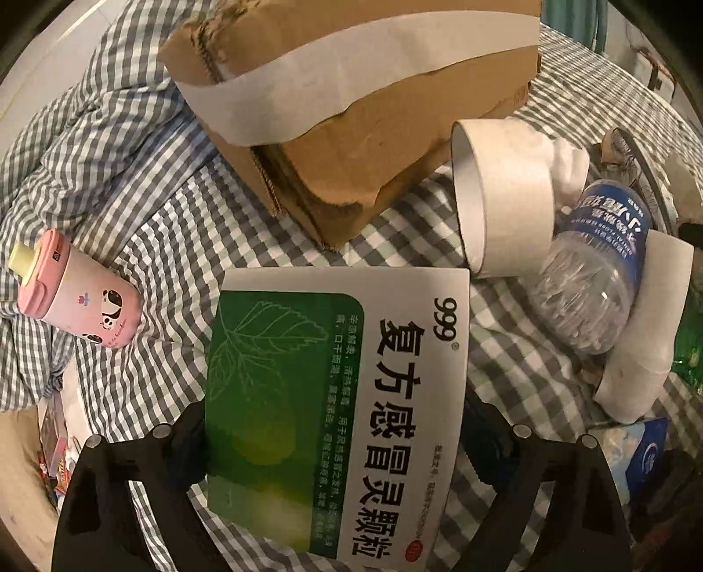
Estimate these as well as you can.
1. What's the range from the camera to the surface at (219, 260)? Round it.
Approx. 19 centimetres.
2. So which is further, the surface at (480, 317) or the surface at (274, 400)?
The surface at (480, 317).
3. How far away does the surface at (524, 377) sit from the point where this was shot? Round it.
Approx. 11 centimetres.
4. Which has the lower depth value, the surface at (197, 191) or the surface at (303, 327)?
The surface at (303, 327).
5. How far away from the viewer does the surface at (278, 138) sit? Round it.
Approx. 8 centimetres.
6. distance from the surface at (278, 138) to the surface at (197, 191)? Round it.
Approx. 22 centimetres.
